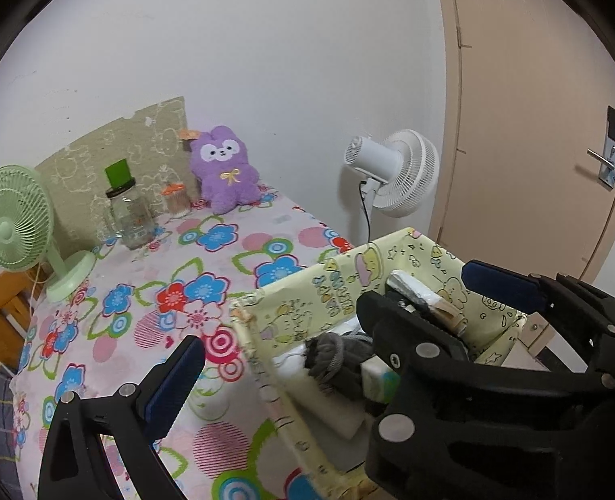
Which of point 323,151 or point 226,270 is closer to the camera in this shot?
point 226,270

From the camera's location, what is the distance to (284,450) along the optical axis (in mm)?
163

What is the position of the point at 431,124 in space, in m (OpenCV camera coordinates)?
(0.565, -0.587, 0.939)

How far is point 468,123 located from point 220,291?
1131 millimetres

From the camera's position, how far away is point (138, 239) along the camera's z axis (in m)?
0.439

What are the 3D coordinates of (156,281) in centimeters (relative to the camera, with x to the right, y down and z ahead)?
(-25.2, 4.9, 35.6)

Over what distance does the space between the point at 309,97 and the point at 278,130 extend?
14.2 centimetres

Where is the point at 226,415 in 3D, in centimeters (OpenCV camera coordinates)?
(-7.9, 15.7, 19.1)

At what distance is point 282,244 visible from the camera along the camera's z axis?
1.346 ft

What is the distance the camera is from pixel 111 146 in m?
0.420

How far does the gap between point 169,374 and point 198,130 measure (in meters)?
0.621

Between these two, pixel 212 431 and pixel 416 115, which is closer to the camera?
pixel 212 431

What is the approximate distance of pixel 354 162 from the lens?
663 mm

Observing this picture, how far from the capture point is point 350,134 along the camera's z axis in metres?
0.773

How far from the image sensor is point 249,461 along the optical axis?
0.502 ft

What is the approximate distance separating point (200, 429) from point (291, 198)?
698 mm

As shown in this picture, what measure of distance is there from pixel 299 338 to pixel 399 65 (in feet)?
3.277

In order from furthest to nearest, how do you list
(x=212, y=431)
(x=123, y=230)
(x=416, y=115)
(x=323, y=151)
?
(x=416, y=115), (x=323, y=151), (x=123, y=230), (x=212, y=431)

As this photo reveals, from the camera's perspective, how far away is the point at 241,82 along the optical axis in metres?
0.521

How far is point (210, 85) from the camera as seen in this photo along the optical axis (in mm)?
485

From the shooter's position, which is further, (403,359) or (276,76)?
(276,76)

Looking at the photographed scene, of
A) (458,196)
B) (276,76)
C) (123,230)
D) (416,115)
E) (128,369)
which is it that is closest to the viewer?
(128,369)

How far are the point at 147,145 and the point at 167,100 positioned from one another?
12.2cm
